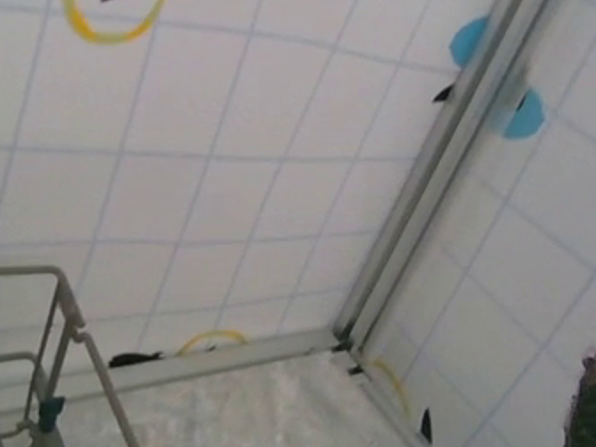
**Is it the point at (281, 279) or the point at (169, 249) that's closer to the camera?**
point at (169, 249)

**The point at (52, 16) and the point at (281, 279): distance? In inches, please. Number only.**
13

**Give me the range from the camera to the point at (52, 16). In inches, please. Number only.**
15

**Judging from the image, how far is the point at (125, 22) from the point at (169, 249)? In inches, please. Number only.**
8

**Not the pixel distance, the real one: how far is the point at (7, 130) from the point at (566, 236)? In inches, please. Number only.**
17

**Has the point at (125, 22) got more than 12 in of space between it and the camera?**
yep

